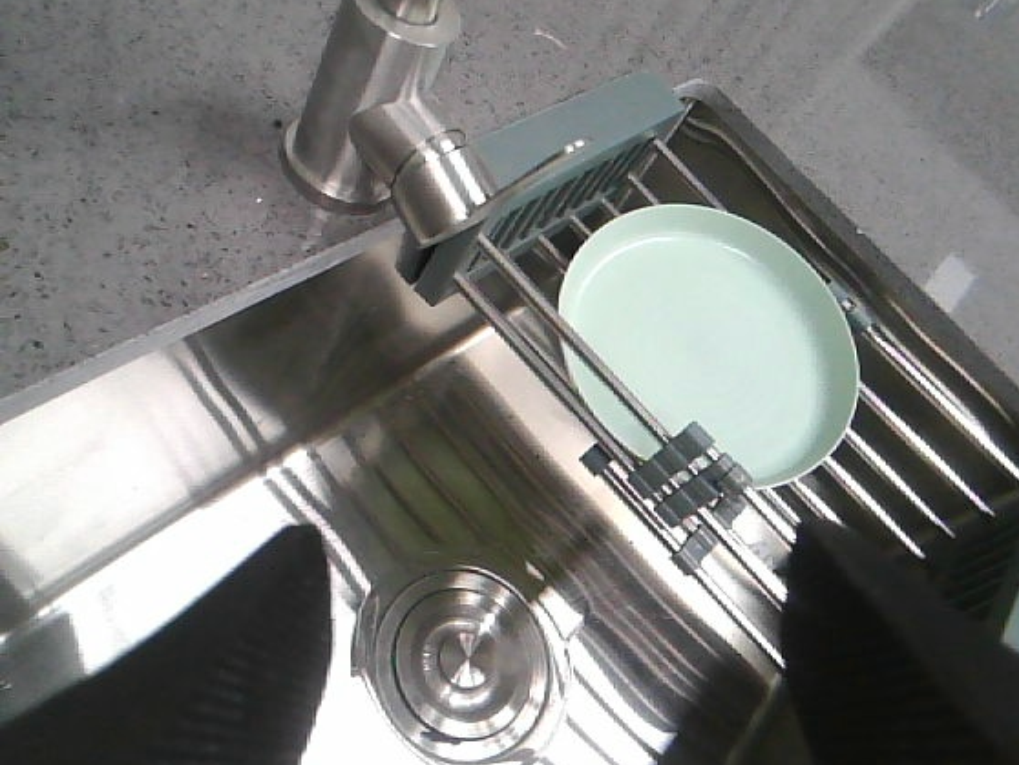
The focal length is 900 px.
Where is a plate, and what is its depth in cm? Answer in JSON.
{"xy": [713, 347], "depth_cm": 55.0}
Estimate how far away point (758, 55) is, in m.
0.677
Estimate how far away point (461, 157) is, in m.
0.362
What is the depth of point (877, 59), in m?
0.759
